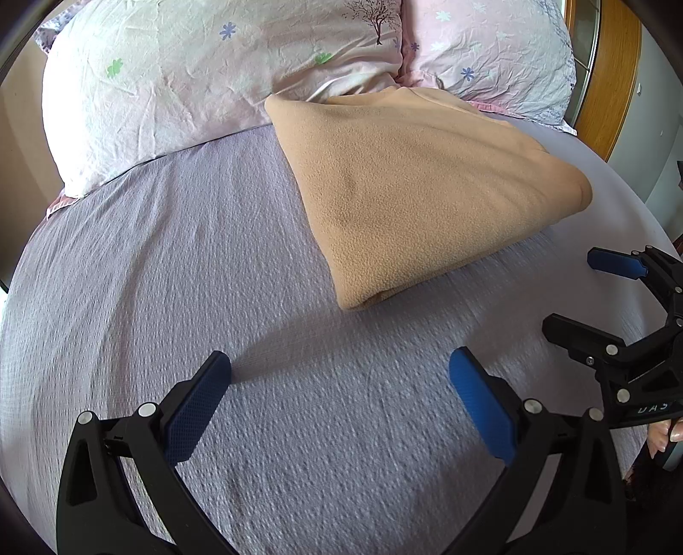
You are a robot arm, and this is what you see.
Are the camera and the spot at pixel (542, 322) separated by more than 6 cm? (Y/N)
Y
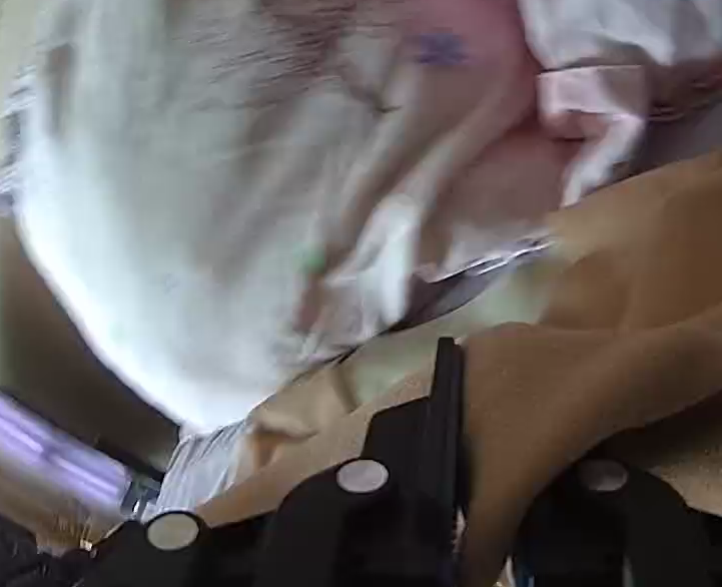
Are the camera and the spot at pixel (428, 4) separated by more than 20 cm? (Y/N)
Y
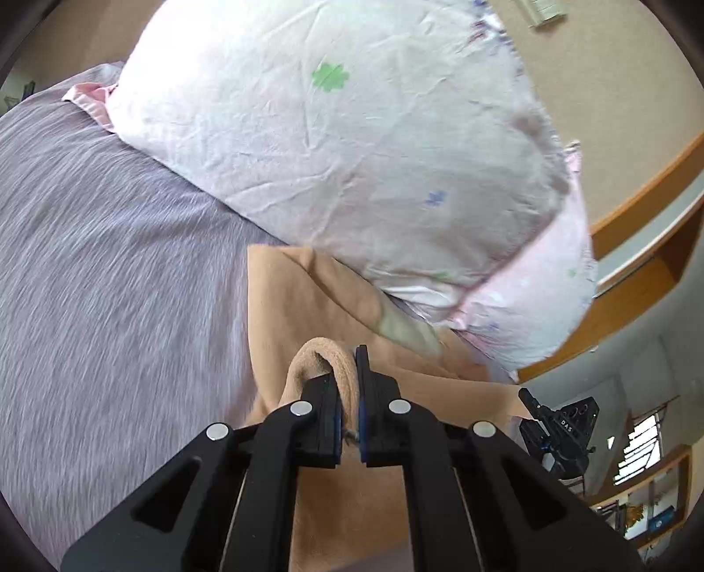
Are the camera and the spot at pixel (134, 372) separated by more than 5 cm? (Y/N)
Y
